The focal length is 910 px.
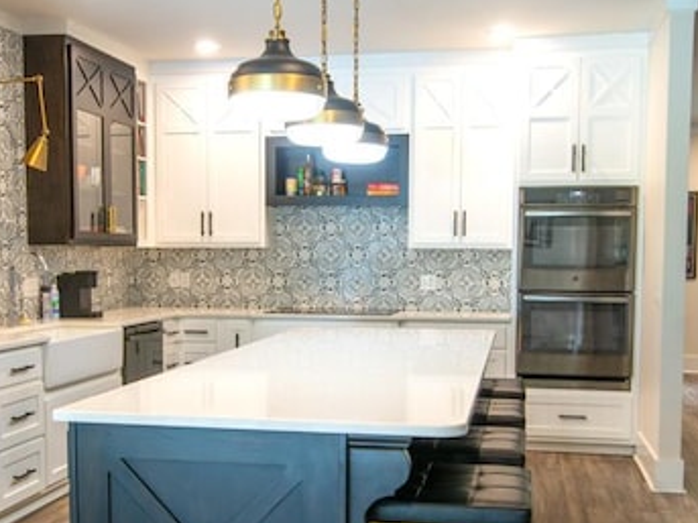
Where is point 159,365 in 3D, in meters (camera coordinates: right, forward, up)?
(-1.19, 5.72, -0.66)

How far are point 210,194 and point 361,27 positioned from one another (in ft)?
5.34

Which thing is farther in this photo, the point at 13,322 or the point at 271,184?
the point at 271,184

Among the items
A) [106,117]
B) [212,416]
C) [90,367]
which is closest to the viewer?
[212,416]

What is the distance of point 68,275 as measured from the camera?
5.37 m

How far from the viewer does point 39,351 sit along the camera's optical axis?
428cm

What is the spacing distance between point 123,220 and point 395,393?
142 inches

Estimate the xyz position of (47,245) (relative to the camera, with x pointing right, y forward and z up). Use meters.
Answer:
(-1.72, 5.22, 0.09)

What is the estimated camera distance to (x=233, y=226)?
6352mm

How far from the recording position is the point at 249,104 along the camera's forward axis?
112 inches

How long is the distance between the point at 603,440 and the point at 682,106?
2100mm

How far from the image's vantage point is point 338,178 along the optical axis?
20.9 feet

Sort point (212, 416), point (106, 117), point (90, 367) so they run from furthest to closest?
1. point (106, 117)
2. point (90, 367)
3. point (212, 416)

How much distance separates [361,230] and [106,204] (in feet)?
5.97

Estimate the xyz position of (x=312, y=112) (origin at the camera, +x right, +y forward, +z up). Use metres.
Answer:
(-0.12, 2.98, 0.47)

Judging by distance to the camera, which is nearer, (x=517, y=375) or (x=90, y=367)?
(x=90, y=367)

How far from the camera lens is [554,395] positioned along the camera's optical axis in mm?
5726

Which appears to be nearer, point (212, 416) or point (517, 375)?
point (212, 416)

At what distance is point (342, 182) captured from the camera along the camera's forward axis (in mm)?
6350

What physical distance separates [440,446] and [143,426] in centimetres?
112

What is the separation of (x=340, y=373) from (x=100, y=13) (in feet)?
10.1

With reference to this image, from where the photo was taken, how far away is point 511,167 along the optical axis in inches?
234

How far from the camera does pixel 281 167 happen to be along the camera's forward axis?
6489 mm
